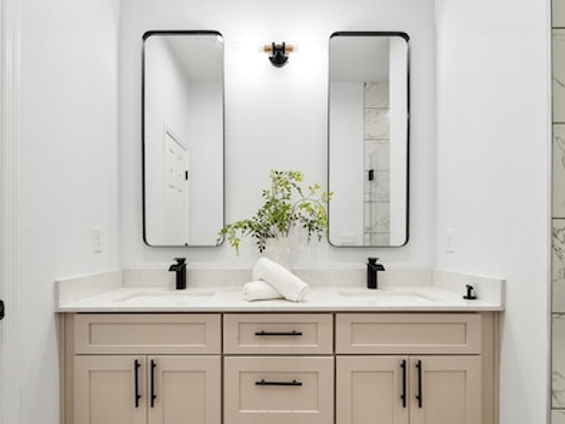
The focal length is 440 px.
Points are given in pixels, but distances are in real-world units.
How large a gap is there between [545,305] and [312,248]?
1228mm

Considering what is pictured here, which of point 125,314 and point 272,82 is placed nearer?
point 125,314

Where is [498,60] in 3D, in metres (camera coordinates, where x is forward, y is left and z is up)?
(1.83, -0.87, 0.61)

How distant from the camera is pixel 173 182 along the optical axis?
244 cm

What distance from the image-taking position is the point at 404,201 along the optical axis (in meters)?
2.46

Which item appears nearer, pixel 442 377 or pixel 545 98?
pixel 545 98

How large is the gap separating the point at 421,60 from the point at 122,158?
1745mm

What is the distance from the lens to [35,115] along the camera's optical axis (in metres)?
1.60

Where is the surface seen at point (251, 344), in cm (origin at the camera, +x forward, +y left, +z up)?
(181, 13, -55)

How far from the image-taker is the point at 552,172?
149 centimetres

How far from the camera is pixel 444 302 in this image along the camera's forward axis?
1867 millimetres

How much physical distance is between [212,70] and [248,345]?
151cm

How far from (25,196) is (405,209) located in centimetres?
183

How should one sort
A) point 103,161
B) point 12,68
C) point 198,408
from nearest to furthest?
point 12,68 → point 198,408 → point 103,161

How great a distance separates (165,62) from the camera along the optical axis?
249cm

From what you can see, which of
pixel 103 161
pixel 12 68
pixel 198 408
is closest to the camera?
pixel 12 68

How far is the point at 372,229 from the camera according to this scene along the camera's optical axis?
96.5 inches

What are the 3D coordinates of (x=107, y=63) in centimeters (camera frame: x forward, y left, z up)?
(231, 90, 76)

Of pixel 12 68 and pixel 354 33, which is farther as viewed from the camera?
pixel 354 33

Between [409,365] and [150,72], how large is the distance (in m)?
2.01

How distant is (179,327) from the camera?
1800mm

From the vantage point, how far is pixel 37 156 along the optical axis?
1.61 metres

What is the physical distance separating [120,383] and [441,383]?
132 centimetres
